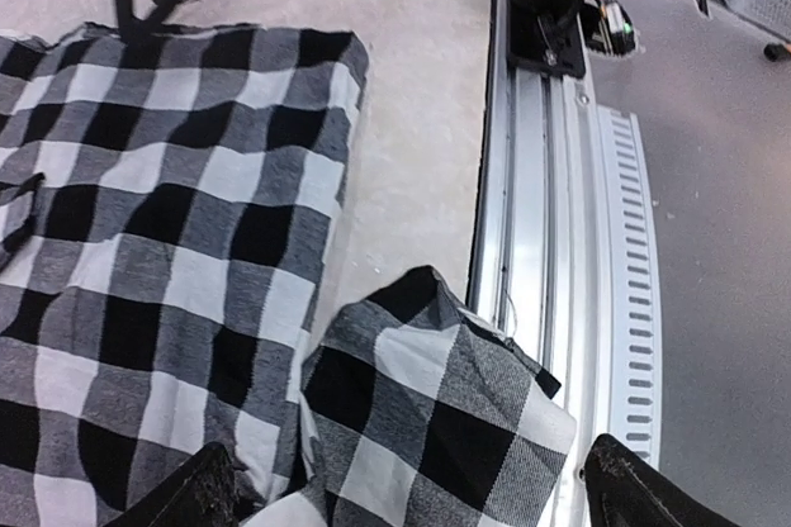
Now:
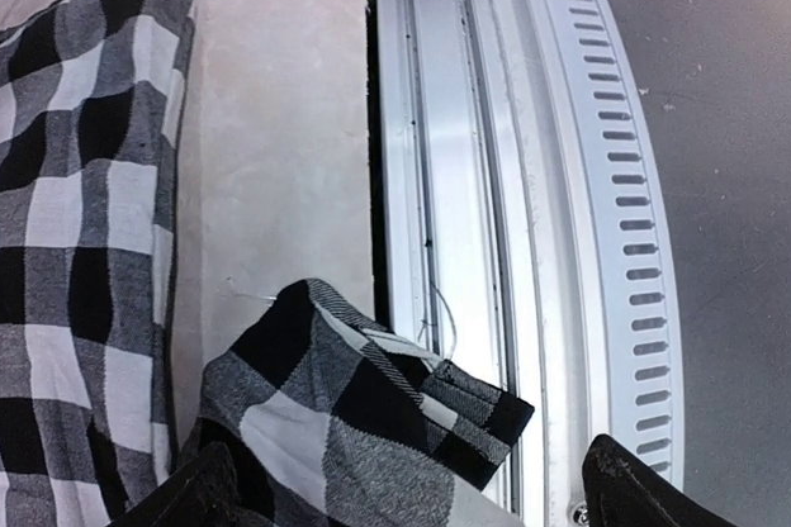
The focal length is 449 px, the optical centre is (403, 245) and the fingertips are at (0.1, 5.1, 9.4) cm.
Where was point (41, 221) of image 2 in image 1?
[214, 176]
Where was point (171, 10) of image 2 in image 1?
[357, 68]
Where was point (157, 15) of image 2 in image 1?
[350, 68]
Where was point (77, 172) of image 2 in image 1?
[259, 153]
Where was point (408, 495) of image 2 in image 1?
[507, 372]
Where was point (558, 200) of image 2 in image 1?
[591, 261]
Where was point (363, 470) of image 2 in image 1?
[479, 355]
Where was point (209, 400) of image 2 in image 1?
[342, 329]
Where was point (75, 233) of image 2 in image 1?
[246, 194]
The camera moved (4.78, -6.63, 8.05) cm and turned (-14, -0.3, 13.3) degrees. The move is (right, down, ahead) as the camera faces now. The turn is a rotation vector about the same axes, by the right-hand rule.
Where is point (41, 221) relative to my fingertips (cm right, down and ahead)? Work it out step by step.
In image 1: (214, 176)
Lens distortion: too large to triangulate
Depth ≈ 17.4 cm
Right of the camera ≈ -18.3 cm
Down from the camera ≈ -1.2 cm
From the fingertips = (right, down, depth) - fingertips = (-18.3, -1.2, 17.4) - (0.1, 5.1, 9.4) = (-18.4, -6.3, 8.0) cm
Would the fingertips close on that exact spot? no
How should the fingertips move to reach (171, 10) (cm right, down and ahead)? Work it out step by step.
In image 1: (357, 68)
Lens distortion: too large to triangulate
Depth ≈ 18.1 cm
Right of the camera ≈ -11.5 cm
Down from the camera ≈ -11.7 cm
From the fingertips = (right, down, depth) - fingertips = (-11.5, -11.7, 18.1) - (0.1, 5.1, 9.4) = (-11.6, -16.8, 8.7) cm
Would the fingertips close on that exact spot? no
